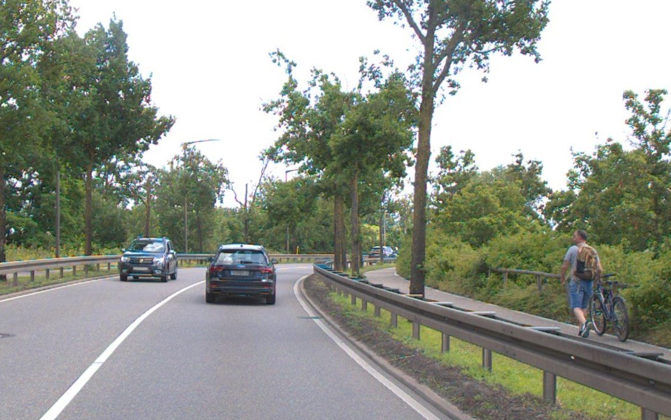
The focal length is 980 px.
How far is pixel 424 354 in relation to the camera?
12454mm

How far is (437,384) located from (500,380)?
660 mm

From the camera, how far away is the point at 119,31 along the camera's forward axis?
41.3 meters

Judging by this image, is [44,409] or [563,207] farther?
[563,207]

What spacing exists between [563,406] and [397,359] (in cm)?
394

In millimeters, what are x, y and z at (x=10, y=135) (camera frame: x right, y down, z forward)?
(-9961, -2173, 29385)

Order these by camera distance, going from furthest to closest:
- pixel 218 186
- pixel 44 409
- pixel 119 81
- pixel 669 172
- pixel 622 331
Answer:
pixel 218 186 > pixel 119 81 > pixel 669 172 > pixel 622 331 > pixel 44 409

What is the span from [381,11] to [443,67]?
6.58 ft

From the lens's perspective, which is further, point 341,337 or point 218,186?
point 218,186

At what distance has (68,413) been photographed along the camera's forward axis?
8.60 m

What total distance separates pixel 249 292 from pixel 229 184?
4445cm

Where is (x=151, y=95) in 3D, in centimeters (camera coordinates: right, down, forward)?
(-790, -467, 4169)

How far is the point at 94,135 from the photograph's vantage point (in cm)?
3994

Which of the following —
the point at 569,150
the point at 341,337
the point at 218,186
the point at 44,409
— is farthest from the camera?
the point at 218,186

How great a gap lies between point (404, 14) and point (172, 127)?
2582 cm

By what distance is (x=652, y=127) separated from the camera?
2418 cm

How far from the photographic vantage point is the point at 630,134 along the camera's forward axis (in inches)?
951

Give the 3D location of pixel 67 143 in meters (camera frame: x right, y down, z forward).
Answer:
(-11.02, -2.63, 39.74)

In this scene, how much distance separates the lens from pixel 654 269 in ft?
58.2

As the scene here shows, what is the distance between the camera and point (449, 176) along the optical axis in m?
52.9

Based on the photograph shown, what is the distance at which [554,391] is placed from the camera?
898cm

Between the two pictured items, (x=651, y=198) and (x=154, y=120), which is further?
(x=154, y=120)

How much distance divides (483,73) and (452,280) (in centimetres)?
1186
